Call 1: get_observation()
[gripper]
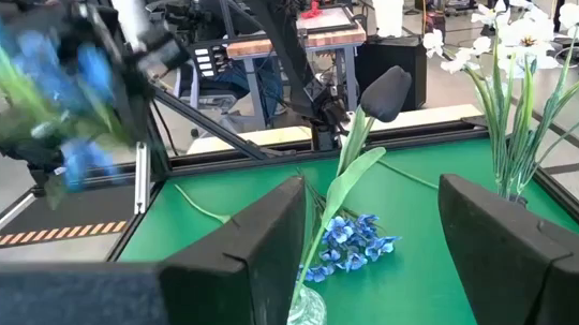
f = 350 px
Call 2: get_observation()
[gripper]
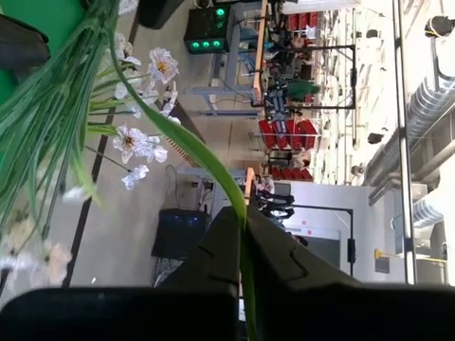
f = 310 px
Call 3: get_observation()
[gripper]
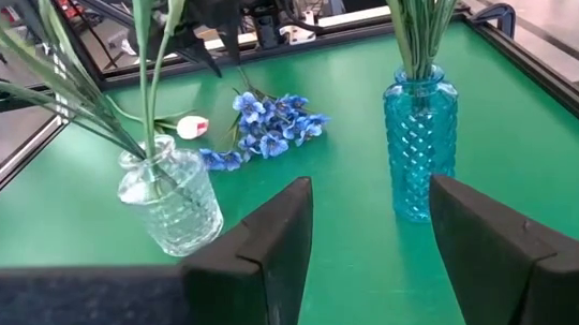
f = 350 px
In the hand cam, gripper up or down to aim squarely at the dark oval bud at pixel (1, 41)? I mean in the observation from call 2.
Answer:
Up
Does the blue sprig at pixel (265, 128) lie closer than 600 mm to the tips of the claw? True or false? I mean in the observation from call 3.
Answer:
True
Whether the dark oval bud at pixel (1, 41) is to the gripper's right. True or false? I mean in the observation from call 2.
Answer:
False
